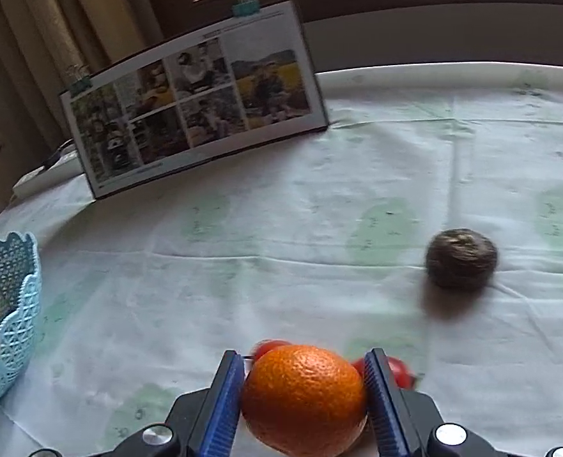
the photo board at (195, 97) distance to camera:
39.7 centimeters
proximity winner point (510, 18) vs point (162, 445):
Point (162, 445)
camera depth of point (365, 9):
64.5 centimeters
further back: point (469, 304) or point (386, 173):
Point (386, 173)
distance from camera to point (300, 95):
38.6 centimeters
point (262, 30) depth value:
36.5 centimeters
